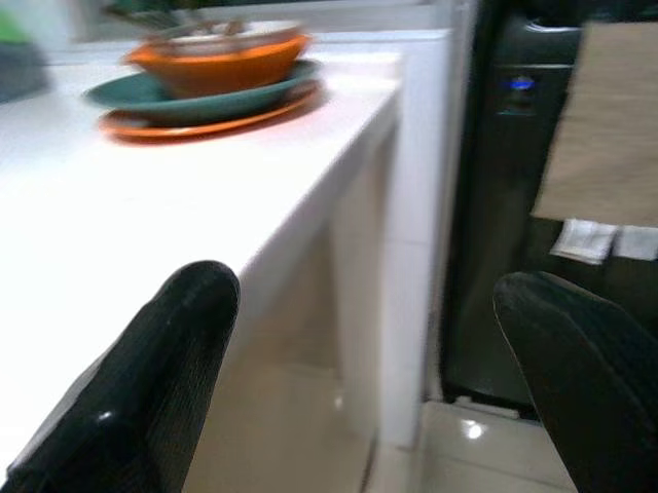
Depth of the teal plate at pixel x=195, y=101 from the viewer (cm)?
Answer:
Roughly 33.8 centimetres from the viewpoint.
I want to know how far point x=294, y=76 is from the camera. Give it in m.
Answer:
Approximately 0.392 metres.
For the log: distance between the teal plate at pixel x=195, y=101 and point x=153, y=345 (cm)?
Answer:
I'd say 31.3 centimetres.
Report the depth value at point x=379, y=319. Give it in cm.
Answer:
72.7 centimetres from the camera.
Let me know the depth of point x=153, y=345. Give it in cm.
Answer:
The camera is 6.6 centimetres from point x=153, y=345.
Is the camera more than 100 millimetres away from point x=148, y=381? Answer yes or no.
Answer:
No.
